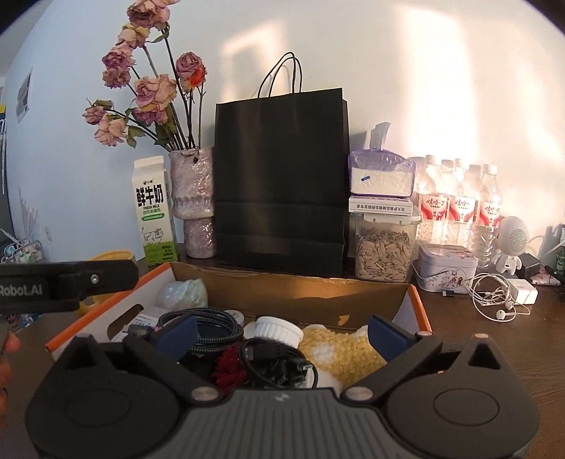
Taking its longest dimension, the white ribbed cup measures about 3.8 cm.
The seed jar at column 383, row 254 and the white ribbed cup at column 277, row 330 sit about 28.5 cm from each other.
Measured from the camera, the white ribbed cup is 19.4 cm away.
